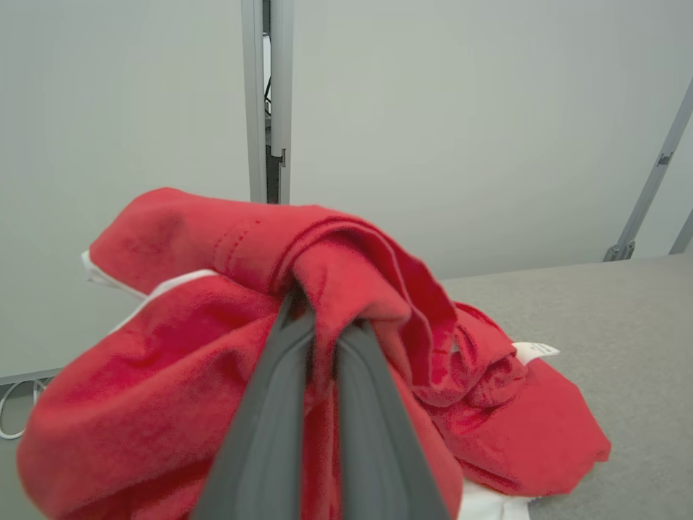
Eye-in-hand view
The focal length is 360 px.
Is it more than 0.25 m from the camera to the surface at column 296, row 37? (Y/N)
Answer:
Y
Is it more than 0.2 m from the camera to the surface at column 206, row 218? (Y/N)
Answer:
N
Is it more than 0.2 m from the camera to the surface at column 35, row 193? (Y/N)
Answer:
Y
Is it more than 0.4 m from the camera to the surface at column 639, row 300? (Y/N)
Answer:
Y
Is it more than 0.4 m from the camera to the surface at column 306, row 185? (Y/N)
Answer:
Y
